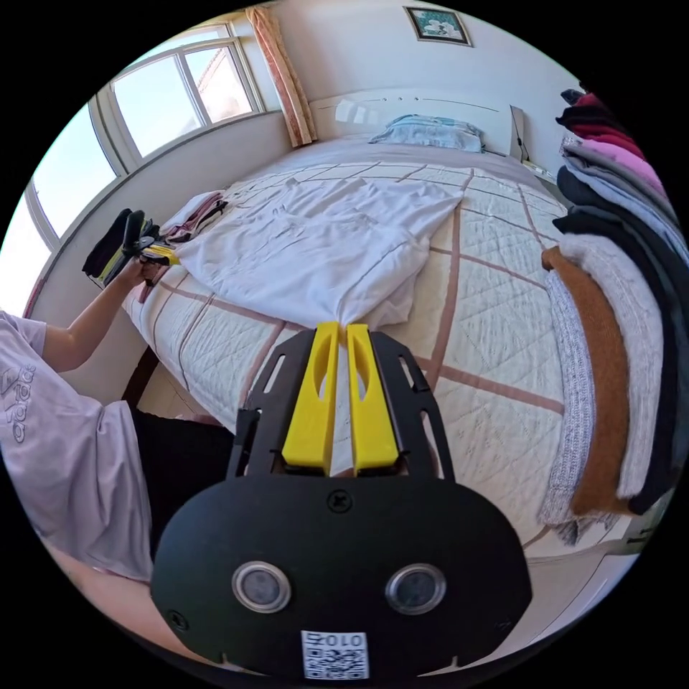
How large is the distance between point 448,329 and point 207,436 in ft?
1.44

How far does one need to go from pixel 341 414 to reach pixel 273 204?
2.058ft

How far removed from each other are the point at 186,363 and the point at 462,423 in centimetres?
38.8

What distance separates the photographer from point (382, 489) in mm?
47

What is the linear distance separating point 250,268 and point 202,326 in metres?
0.12

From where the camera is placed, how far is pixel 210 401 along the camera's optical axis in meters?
0.27

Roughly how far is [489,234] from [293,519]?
0.43m

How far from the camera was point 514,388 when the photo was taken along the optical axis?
151mm

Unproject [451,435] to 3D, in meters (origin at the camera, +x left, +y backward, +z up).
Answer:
(-0.091, -0.149, -0.071)

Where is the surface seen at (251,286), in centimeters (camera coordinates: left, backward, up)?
(13.8, -26.8, 9.6)

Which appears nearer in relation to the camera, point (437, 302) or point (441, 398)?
point (441, 398)

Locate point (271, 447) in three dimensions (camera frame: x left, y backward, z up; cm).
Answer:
(2.5, -6.2, -3.3)

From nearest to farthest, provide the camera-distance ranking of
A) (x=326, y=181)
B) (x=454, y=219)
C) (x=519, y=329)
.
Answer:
(x=519, y=329), (x=454, y=219), (x=326, y=181)

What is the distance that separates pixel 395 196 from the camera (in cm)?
38.0

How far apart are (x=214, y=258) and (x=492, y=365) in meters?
0.51

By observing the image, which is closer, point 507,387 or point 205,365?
point 507,387

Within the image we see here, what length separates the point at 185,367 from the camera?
0.913ft

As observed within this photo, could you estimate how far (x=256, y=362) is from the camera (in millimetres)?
228

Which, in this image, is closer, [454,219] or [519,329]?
[519,329]

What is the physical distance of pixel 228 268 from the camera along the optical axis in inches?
12.44

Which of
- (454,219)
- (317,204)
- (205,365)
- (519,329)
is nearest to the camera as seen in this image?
(519,329)

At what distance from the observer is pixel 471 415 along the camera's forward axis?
0.15 m

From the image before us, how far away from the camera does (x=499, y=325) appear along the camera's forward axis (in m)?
0.18
